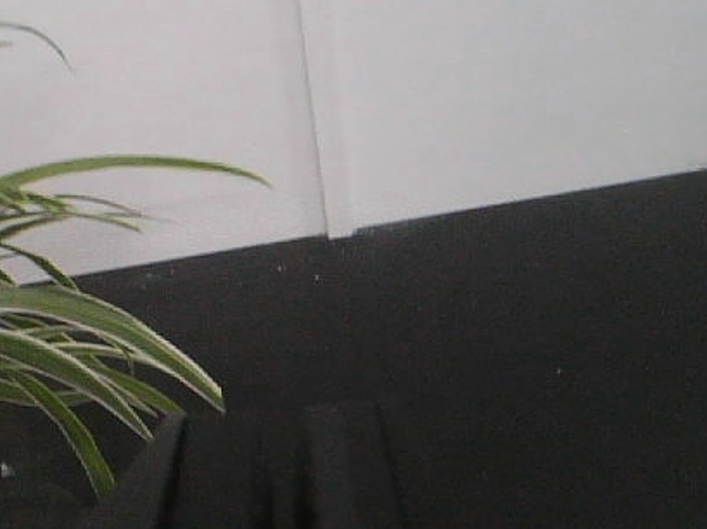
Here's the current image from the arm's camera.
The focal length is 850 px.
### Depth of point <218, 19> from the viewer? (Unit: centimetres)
72.1 cm

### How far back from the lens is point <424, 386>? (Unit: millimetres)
616 mm

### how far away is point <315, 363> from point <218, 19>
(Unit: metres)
0.307 m

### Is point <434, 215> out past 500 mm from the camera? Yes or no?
Yes

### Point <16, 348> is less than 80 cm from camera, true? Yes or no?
Yes

